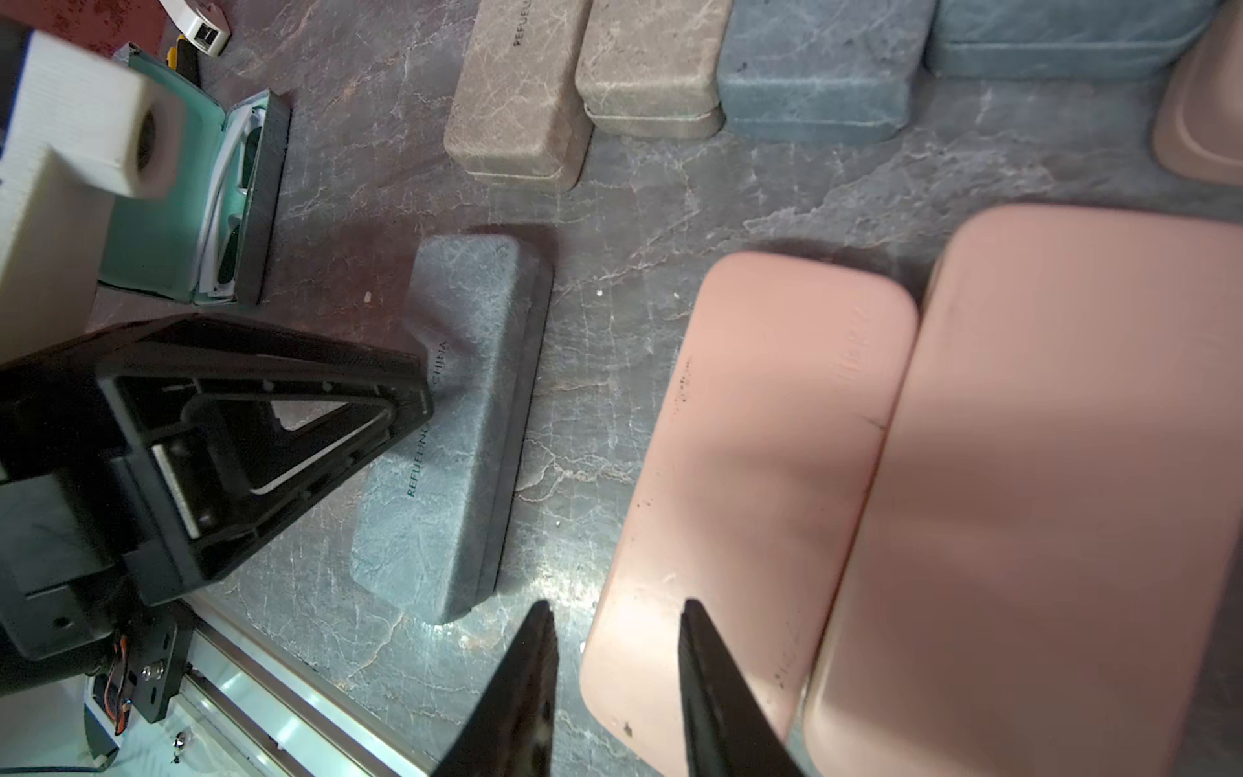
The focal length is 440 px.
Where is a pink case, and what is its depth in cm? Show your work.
Location: (800, 333)
Endpoints: (638, 482), (847, 549)
Apparent span = sqrt((847 - 638)^2 + (549 - 482)^2) = 219 px
Real span: about 6.7 cm
Depth = focal length * real span / apparent span = 440 * 6.7 / 219 = 13.5 cm
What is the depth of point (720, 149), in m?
0.193
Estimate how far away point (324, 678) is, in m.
0.253
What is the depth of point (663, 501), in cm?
15.2
